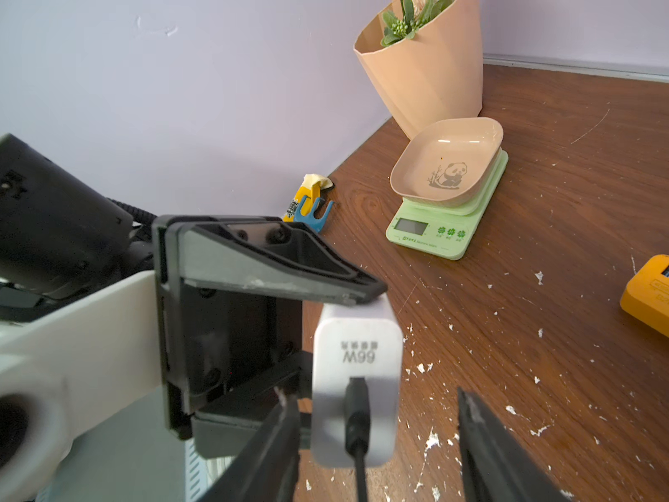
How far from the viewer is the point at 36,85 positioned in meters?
0.478

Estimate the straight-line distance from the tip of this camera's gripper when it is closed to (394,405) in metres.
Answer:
0.009

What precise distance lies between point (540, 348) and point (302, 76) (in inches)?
23.95

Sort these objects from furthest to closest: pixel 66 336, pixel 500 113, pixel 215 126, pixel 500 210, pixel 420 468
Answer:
pixel 215 126 → pixel 500 113 → pixel 500 210 → pixel 420 468 → pixel 66 336

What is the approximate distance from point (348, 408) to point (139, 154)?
63.0 centimetres

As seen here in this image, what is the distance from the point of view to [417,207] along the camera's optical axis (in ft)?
1.345

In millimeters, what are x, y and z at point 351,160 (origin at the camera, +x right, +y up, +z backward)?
(45, 194, -652)

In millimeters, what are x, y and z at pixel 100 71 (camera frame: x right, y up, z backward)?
(-360, 261, -493)

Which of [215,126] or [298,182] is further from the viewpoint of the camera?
[298,182]

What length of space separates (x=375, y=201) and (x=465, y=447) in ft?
1.553

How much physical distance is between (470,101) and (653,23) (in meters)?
0.234

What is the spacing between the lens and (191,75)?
0.532 meters

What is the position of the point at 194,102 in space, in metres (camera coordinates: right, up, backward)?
(-0.250, 0.253, -0.553)

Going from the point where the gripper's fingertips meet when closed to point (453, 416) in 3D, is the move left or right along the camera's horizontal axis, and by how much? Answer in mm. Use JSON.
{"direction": "right", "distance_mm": 110}

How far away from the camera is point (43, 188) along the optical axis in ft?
0.479

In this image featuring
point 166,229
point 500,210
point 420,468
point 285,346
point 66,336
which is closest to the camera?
point 66,336

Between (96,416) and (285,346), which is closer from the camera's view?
(96,416)

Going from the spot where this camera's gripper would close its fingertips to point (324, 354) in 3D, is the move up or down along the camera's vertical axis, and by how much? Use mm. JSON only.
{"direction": "up", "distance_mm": 21}

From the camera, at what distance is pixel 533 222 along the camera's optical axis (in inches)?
12.77

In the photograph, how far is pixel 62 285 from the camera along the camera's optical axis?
16.0cm

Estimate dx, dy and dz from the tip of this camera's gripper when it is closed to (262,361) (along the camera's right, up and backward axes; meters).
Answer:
(-0.052, -0.006, -0.067)

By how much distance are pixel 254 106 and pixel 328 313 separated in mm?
594

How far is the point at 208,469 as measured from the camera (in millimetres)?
427

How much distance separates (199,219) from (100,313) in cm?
4.6

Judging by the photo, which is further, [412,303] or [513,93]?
[513,93]

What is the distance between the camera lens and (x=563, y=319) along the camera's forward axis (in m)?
0.257

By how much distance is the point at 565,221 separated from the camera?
0.303 m
